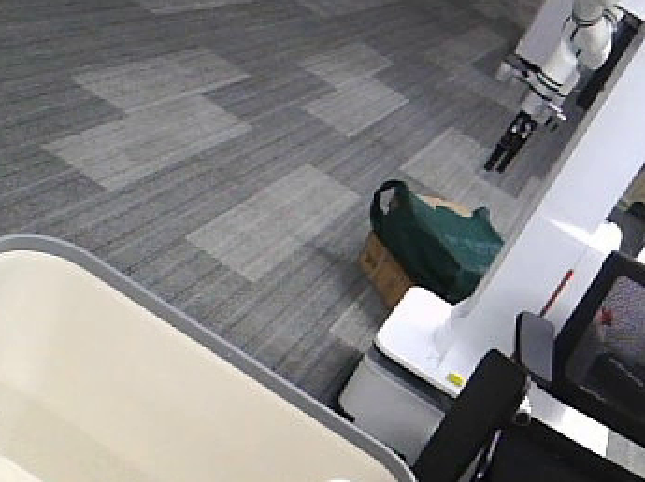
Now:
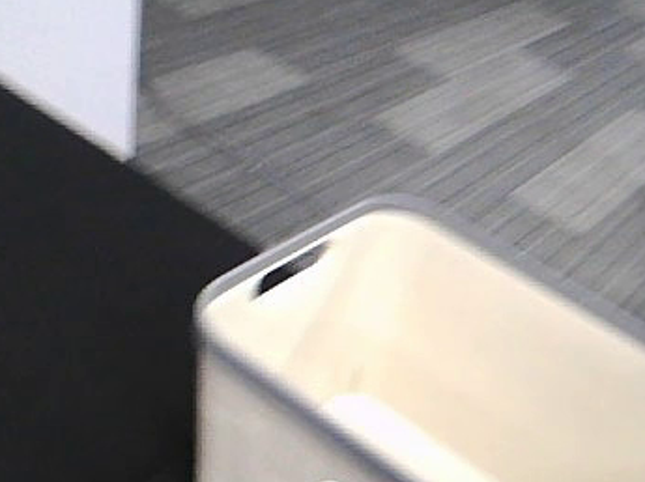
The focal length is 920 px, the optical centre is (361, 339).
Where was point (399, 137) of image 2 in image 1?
[72, 168]
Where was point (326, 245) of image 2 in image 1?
out of view
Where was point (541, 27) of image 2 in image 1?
[224, 75]
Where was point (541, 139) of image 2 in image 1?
[219, 184]
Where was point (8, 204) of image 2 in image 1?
out of view
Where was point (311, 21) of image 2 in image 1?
out of view
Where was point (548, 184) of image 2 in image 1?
[225, 229]
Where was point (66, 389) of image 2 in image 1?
out of view
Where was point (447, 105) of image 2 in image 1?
[125, 141]
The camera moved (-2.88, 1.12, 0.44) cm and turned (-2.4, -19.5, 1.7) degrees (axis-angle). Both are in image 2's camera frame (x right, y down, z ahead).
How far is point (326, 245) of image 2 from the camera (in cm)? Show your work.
Same point in image 1: out of view, so can't triangulate
Depth ≈ 70.3 cm
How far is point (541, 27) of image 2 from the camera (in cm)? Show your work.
Same point in image 1: (224, 75)
Lens distortion: small
Corrected for the turn = (224, 75) rotated by (2.4, 19.5, -1.7) degrees = (532, 30)
Shift in x = 532 − 541 = -9 px, too small to triangulate
Depth ≈ 375.3 cm
